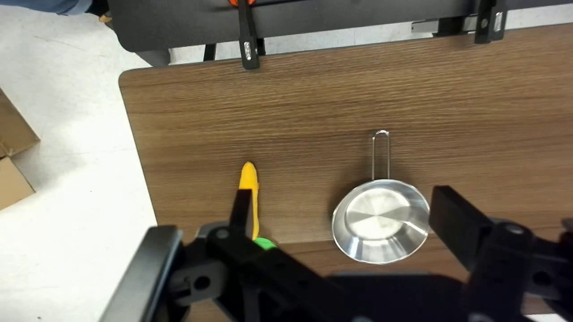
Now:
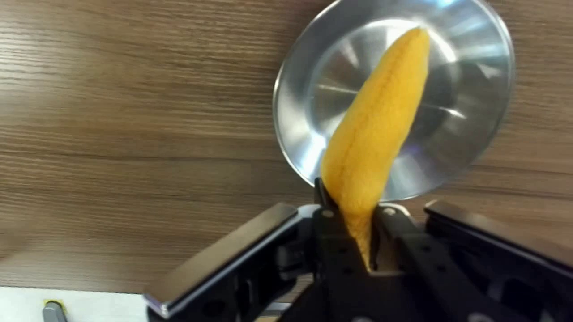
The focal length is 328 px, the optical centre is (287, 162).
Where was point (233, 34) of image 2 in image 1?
[314, 204]
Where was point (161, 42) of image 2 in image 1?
[285, 211]
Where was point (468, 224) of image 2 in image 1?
on the gripper
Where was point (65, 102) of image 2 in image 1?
hidden
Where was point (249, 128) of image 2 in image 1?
[324, 238]
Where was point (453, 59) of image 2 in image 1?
[407, 200]
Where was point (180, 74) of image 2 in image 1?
[293, 221]
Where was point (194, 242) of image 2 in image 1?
hidden
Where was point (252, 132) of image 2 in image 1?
[326, 240]
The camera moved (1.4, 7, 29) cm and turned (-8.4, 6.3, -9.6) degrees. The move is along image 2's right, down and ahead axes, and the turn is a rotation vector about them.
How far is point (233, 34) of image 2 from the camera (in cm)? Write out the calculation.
Same point in image 1: (314, 204)
Lens distortion: small
Corrected for the turn = (314, 204) rotated by (8.4, -6.3, 9.6) degrees = (275, 157)
Parallax in y = 157 - 34 = 123 px
Pixels from centre = 157 - 162 = -5 px
Depth = (focal length × move down - pixels from centre × move ahead) / parallax = (328 × 7 - (-5) × 29) / 123 = (2296 - (-145)) / 123 = 2441 / 123 = 19.8 cm
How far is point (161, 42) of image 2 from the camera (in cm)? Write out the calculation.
Same point in image 1: (285, 211)
Lens distortion: small
Corrected for the turn = (285, 211) rotated by (8.4, -6.3, 9.6) degrees = (245, 159)
Parallax in y = 159 - 42 = 117 px
Pixels from centre = 159 - 162 = -3 px
Depth = (focal length × move down - pixels from centre × move ahead) / parallax = (328 × 7 - (-3) × 29) / 117 = (2296 - (-87)) / 117 = 2383 / 117 = 20.4 cm
